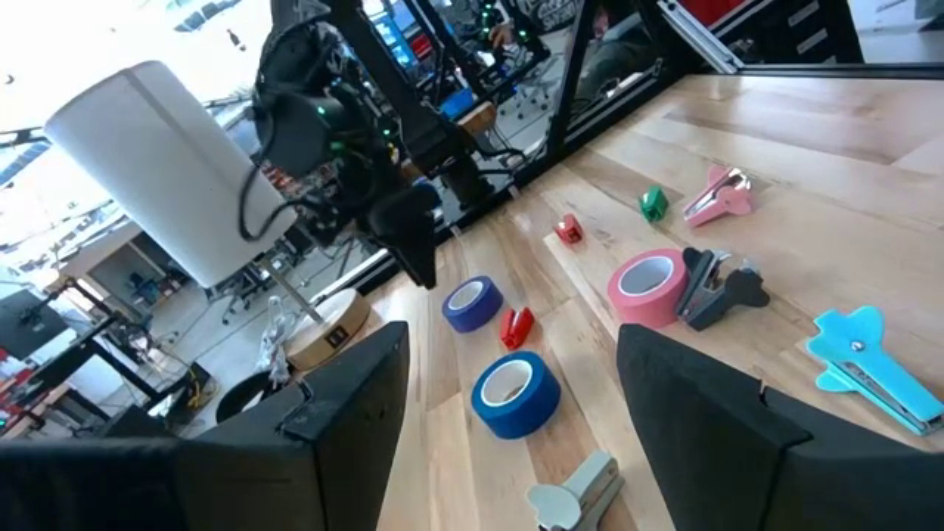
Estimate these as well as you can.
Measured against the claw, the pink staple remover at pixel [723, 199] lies right.
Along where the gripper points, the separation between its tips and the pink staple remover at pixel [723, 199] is 28 centimetres.
